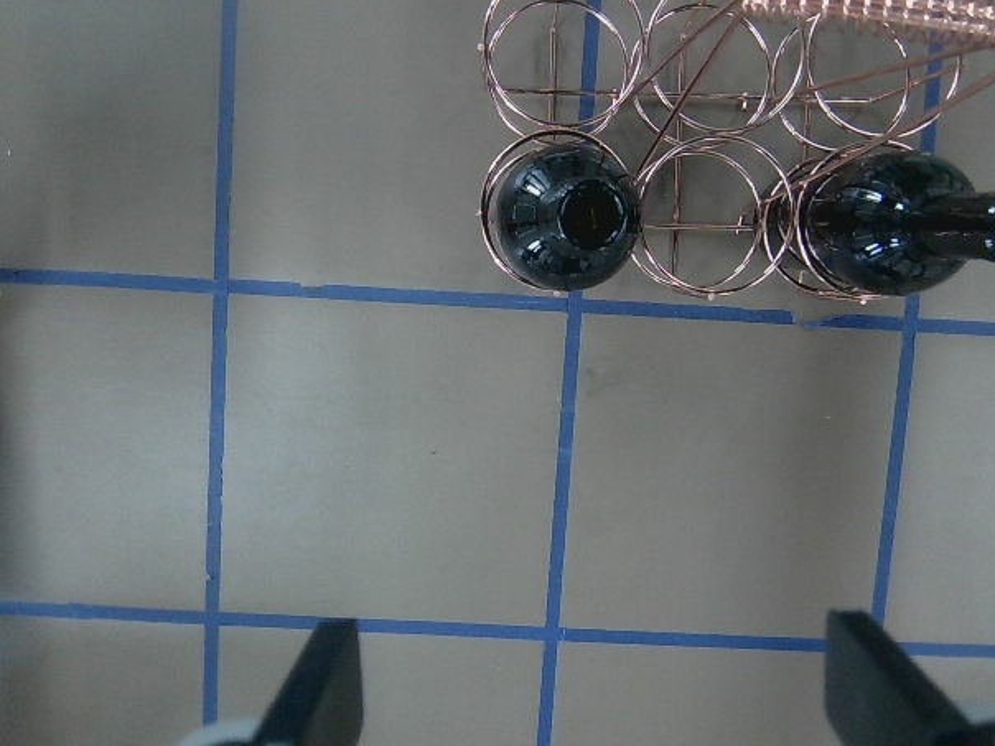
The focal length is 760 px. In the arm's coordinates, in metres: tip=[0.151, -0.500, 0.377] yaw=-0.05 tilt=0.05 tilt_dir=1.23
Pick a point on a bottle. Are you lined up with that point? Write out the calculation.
Bottle: pixel (569, 206)
Where the gripper would land: (542, 412)
Gap right in the picture ≈ 0.005 m
Gap up in the picture ≈ 0.105 m
Picture right, in the arm's axes = (cos(yaw), sin(yaw)) = (cos(-0.05), sin(-0.05)) = (0.999, -0.050)
Picture up, in the arm's axes = (-sin(yaw), cos(yaw)) = (0.050, 0.999)
Move = gap right × picture right + gap up × picture up = 0.005 × (0.999, -0.050) + 0.105 × (0.050, 0.999) = (0.010, 0.105) m
Goal = tip + move = (0.151, -0.500) + (0.010, 0.105) = (0.161, -0.395) m
Length of the move = √(0.010² + 0.105²) = 0.105 m
Lined up (within 0.02 m)? 0.105 ≥ 0.02, so no
